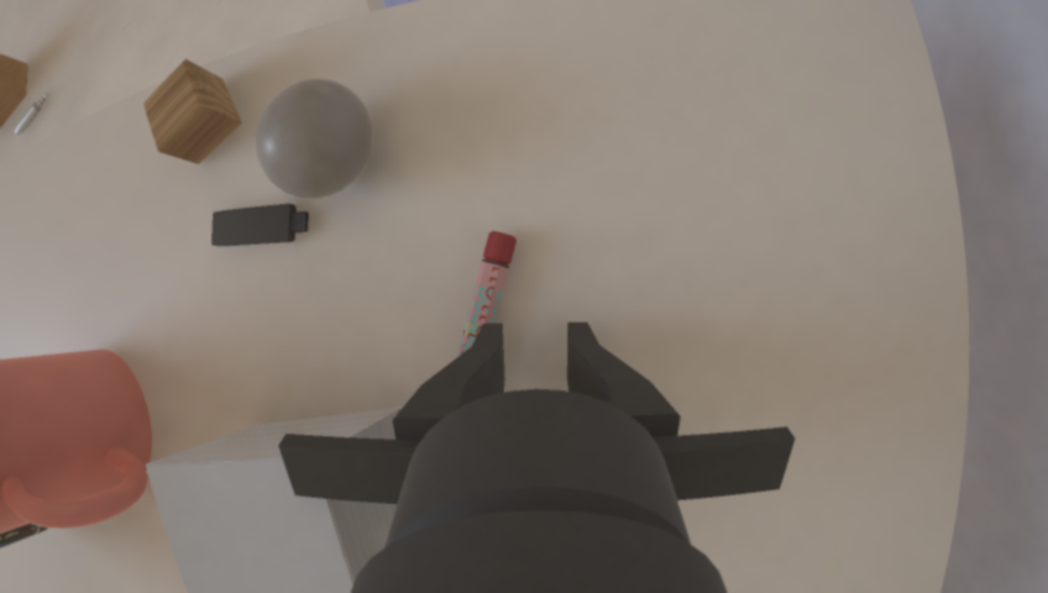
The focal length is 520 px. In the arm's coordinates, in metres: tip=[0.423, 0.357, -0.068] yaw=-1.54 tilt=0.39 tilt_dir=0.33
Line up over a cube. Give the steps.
Cube: at (190, 113)
Where the gripper would land: (538, 349)
Gap right in the picture ~ -0.132 m
Gap up in the picture ~ 0.093 m
Picture right, in the arm's axes = (cos(yaw), sin(yaw)) = (cos(-1.54), sin(-1.54)) = (0.031, -1.000)
Picture up, in the arm's axes = (-sin(yaw), cos(yaw)) = (1.000, 0.031)
Move = gap right * picture right + gap up * picture up = -0.132 * (0.031, -1.000) + 0.093 * (1.000, 0.031) = (0.089, 0.135) m
Target = tip + move = (0.423, 0.357) + (0.089, 0.135) = (0.512, 0.492) m
Length of the move = sqrt(0.089**2 + 0.135**2) = 0.162 m
Lined up to begin with (within 0.02 m)? 0.162 >= 0.02, so no
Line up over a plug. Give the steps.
Plug: at (258, 225)
Where the gripper would land: (538, 349)
Gap right in the picture ~ -0.110 m
Gap up in the picture ~ 0.048 m
Picture right, in the arm's axes = (cos(yaw), sin(yaw)) = (cos(-1.54), sin(-1.54)) = (0.031, -1.000)
Picture up, in the arm's axes = (-sin(yaw), cos(yaw)) = (1.000, 0.031)
Move = gap right * picture right + gap up * picture up = -0.110 * (0.031, -1.000) + 0.048 * (1.000, 0.031) = (0.045, 0.111) m
Target = tip + move = (0.423, 0.357) + (0.045, 0.111) = (0.468, 0.468) m
Length of the move = sqrt(0.045**2 + 0.111**2) = 0.120 m
Lined up to begin with (within 0.02 m)? 0.120 >= 0.02, so no
